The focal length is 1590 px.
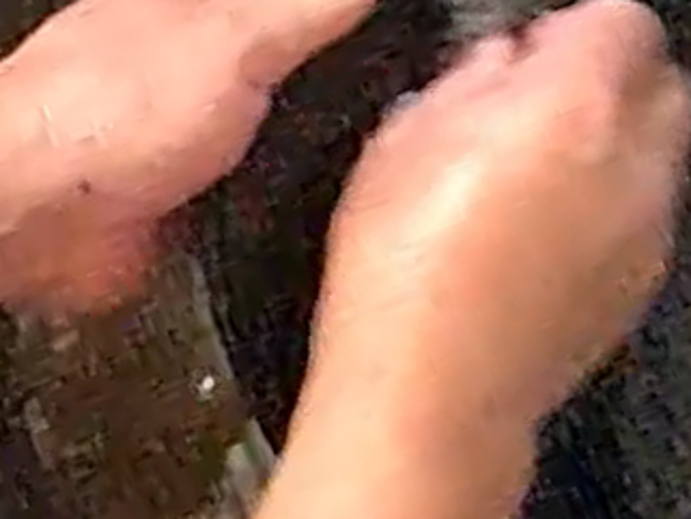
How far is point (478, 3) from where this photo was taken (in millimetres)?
475

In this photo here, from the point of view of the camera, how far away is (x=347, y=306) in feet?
1.29

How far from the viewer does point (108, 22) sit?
0.43 metres

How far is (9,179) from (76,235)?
2.4 cm

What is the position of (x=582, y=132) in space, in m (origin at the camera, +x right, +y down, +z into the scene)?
(0.060, -0.032, 0.402)

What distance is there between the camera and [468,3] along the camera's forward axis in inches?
18.69

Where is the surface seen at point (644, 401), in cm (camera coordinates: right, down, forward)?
(9.7, 4.7, 51.6)

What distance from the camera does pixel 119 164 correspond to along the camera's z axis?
41.1cm

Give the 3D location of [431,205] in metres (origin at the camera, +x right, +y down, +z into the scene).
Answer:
(0.022, -0.013, 0.399)

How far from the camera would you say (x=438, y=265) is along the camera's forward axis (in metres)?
0.39

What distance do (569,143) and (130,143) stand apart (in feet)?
0.36

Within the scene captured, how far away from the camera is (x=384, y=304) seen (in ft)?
1.28

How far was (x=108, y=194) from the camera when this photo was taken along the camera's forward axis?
414 millimetres

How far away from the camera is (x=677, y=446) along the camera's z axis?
1.685 feet
